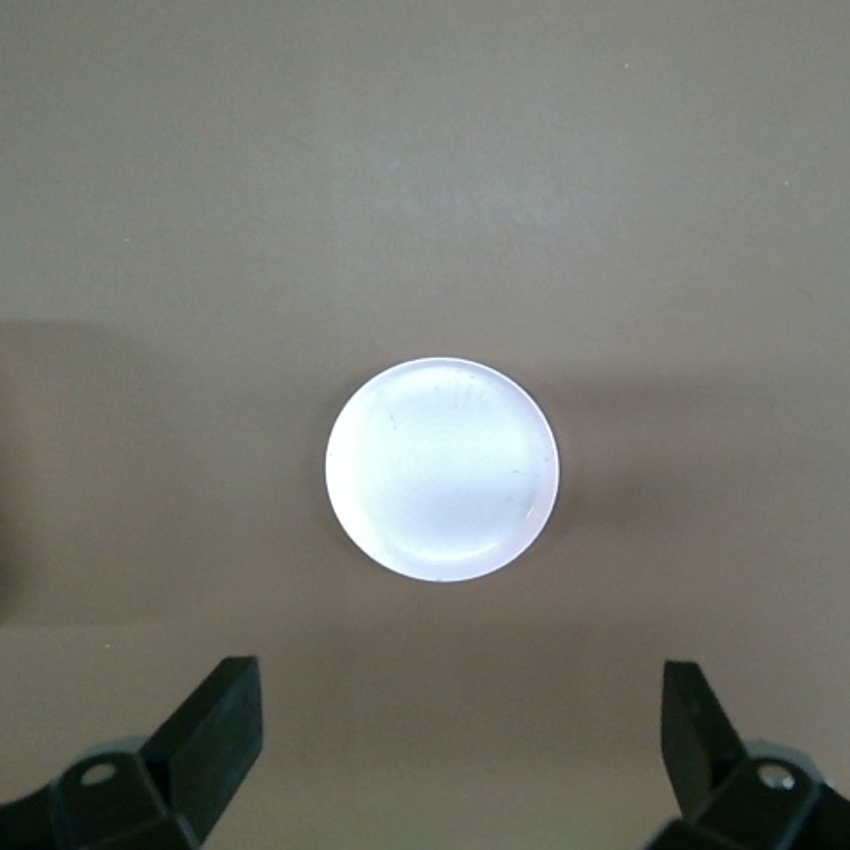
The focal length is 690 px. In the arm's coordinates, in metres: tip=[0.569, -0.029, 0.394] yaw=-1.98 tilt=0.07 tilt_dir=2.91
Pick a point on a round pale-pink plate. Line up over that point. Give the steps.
Round pale-pink plate: pixel (443, 466)
Where the gripper would land: (489, 413)
Offset right in the picture ≈ -0.038 m
Offset up in the picture ≈ -0.043 m
Picture right, in the arm's axes = (cos(yaw), sin(yaw)) = (cos(-1.98), sin(-1.98)) = (-0.398, -0.917)
Picture up, in the arm's axes = (-sin(yaw), cos(yaw)) = (0.917, -0.398)
Move = offset right × picture right + offset up × picture up = -0.038 × (-0.398, -0.917) + (-0.043) × (0.917, -0.398) = (-0.024, 0.052) m
Target = tip + move = (0.569, -0.029) + (-0.024, 0.052) = (0.545, 0.023) m
Distance to move = √((-0.024)² + 0.052²) = 0.057 m
Lined up to begin with (within 0.02 m)? 0.057 ≥ 0.02, so no
